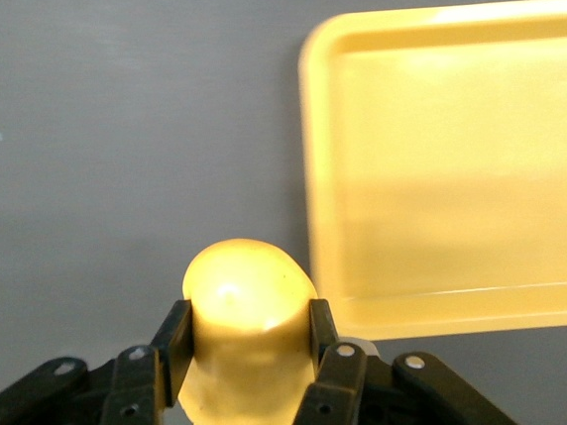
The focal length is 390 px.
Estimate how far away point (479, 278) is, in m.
0.343
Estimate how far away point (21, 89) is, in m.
0.310
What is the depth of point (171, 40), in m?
0.304
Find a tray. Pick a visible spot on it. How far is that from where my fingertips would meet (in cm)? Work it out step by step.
Where the fingertips would meet: at (252, 336), depth: about 16.4 cm
Tray: at (446, 115), depth: about 31.6 cm
Ahead = object depth - fingertip depth = 31.6 - 16.4 = 15.2 cm
Right of the fingertips: about 15.1 cm
Down from the fingertips: about -12.5 cm
Total distance = sqrt(ahead^2 + right^2 + down^2) = sqrt(15.2^2 + 15.1^2 + (-12.5)^2) = 24.8 cm
